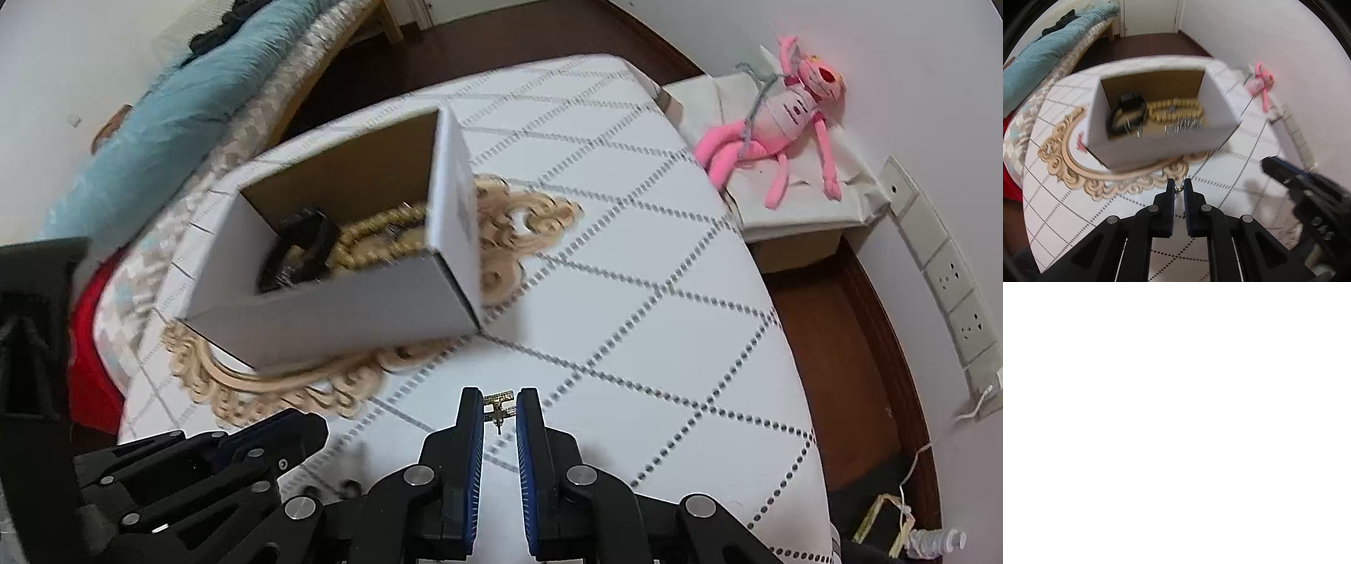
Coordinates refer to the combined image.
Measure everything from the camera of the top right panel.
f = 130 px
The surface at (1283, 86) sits 528mm from the camera.
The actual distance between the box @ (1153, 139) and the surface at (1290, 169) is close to 151mm.
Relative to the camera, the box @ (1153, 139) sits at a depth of 132mm.
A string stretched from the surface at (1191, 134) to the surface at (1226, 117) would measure 65mm.
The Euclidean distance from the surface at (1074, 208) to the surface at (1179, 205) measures 156mm.
